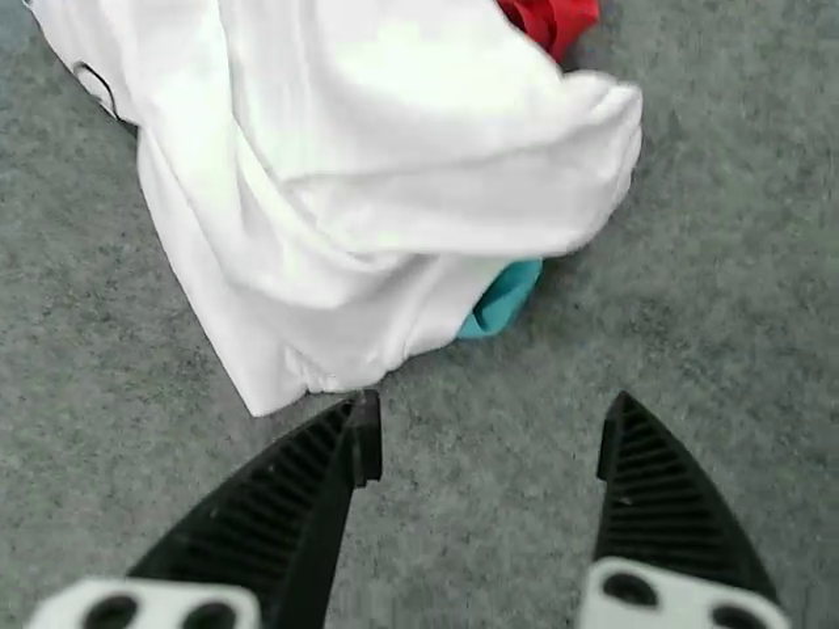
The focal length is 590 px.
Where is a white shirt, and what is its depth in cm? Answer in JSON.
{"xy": [355, 172], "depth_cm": 21.5}
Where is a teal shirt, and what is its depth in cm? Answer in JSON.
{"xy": [505, 295], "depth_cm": 24.2}
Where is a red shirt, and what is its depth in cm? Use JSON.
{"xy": [551, 20], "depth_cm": 21.6}
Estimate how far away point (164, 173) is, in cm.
23.9
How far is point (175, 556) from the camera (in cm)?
8.2
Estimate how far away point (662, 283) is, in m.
0.268
